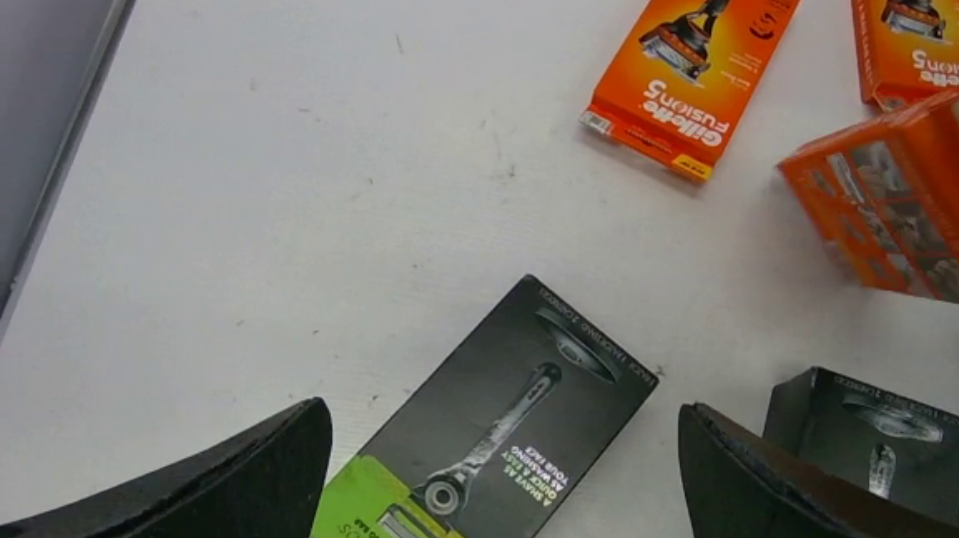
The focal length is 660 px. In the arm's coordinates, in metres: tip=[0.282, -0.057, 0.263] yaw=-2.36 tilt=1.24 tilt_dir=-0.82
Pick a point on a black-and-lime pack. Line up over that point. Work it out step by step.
Black-and-lime pack: pixel (449, 492)
Going straight down, the gripper lands at: (482, 501)
Error right in the picture ≈ -0.017 m
Error up in the picture ≈ 0.004 m
Picture right, in the arm's axes = (cos(yaw), sin(yaw)) = (cos(-2.36), sin(-2.36)) = (-0.710, -0.704)
Picture up, in the arm's axes = (-sin(yaw), cos(yaw)) = (0.704, -0.710)
Move = error right × picture right + error up × picture up = -0.017 × (-0.710, -0.704) + 0.004 × (0.704, -0.710) = (0.015, 0.009) m
New position = tip + move = (0.282, -0.057) + (0.015, 0.009) = (0.297, -0.048) m
Length of the move = √(0.015² + 0.009²) = 0.017 m
Lined up before moving (within 0.02 m)? 0.017 < 0.02, so yes
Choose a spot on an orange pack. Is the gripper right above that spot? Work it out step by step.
Orange pack: pixel (670, 98)
Going straight down, the gripper lands at: (482, 501)
Error right in the picture ≈ 0.121 m
Error up in the picture ≈ 0.278 m
Picture right, in the arm's axes = (cos(yaw), sin(yaw)) = (cos(-2.36), sin(-2.36)) = (-0.710, -0.704)
Picture up, in the arm's axes = (-sin(yaw), cos(yaw)) = (0.704, -0.710)
Move = error right × picture right + error up × picture up = 0.121 × (-0.710, -0.704) + 0.278 × (0.704, -0.710) = (0.110, -0.283) m
New position = tip + move = (0.282, -0.057) + (0.110, -0.283) = (0.392, -0.340) m
Length of the move = √(0.110² + (-0.283)²) = 0.304 m
Lined up (within 0.02 m)? 0.304 ≥ 0.02, so no
